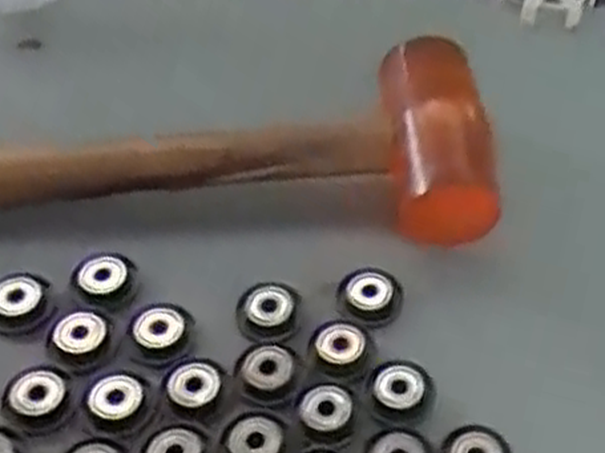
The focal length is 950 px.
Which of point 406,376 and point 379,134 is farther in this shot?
point 379,134

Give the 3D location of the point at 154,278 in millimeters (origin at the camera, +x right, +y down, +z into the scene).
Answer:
(-73, 26, 485)

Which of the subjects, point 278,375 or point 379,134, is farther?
point 379,134

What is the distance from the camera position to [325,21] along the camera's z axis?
23.52 inches

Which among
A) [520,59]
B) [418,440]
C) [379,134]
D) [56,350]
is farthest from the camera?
[520,59]

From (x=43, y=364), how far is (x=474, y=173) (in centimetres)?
22.4

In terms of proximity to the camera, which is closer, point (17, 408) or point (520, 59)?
point (17, 408)

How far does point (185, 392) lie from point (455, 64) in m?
0.222

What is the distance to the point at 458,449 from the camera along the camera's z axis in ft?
1.343

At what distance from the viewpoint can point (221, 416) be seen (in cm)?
42.6

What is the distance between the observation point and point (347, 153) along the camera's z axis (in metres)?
0.507

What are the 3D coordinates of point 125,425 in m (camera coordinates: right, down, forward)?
(-0.077, 0.088, 0.427)

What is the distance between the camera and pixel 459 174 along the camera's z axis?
0.477 meters

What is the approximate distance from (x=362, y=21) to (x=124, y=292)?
231 mm

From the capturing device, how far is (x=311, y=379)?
43.5cm

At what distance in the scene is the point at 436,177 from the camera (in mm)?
479

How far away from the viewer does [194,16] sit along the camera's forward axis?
2.143 ft

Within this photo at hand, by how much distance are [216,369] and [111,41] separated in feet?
1.186

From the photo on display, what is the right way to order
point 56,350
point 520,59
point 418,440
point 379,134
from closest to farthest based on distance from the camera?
point 418,440 < point 56,350 < point 379,134 < point 520,59

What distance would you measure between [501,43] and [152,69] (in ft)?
0.836

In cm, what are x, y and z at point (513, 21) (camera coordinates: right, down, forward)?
(14.0, -13.6, 61.8)

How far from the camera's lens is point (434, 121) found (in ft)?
1.628

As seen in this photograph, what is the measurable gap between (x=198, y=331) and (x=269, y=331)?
1.32 inches
